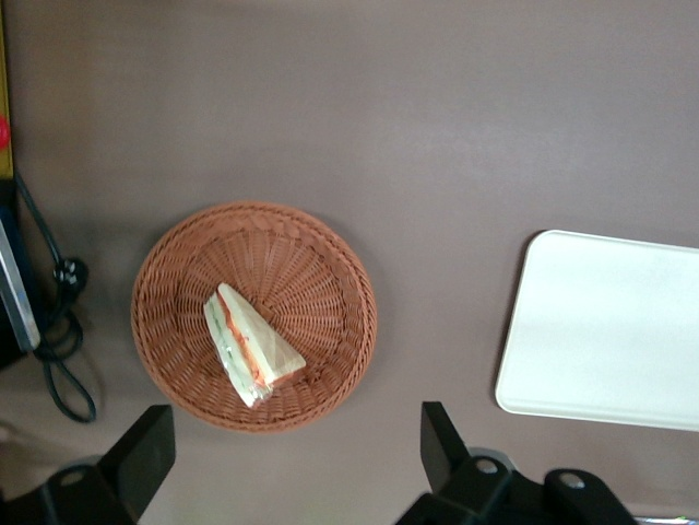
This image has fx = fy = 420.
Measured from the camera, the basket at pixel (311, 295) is 0.539 m away.
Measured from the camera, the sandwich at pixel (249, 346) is 0.471 m away.
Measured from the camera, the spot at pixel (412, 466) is 0.627 m away.
